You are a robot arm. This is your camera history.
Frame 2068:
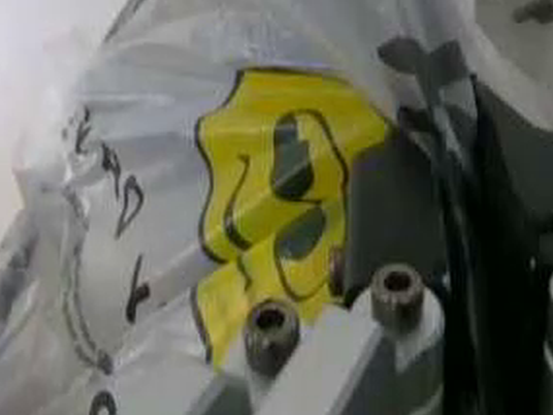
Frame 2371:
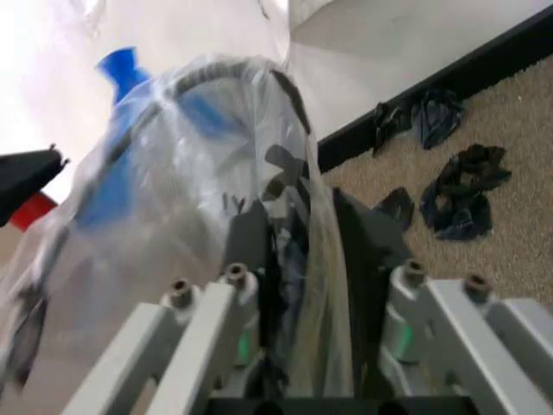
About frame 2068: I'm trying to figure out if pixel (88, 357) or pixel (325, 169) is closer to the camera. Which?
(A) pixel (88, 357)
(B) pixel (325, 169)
(B) pixel (325, 169)
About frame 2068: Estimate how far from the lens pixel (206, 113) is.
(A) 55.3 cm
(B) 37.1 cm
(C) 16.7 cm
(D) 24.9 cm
(C) 16.7 cm
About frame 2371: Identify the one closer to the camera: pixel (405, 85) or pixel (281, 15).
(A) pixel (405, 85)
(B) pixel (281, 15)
(B) pixel (281, 15)
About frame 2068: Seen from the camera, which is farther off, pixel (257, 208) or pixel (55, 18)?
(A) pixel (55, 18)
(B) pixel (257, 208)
(A) pixel (55, 18)
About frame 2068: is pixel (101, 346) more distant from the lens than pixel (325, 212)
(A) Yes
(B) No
(A) Yes
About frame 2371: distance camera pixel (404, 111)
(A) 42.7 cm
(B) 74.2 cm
(A) 42.7 cm
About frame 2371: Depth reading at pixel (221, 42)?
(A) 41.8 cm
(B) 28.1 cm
(A) 41.8 cm
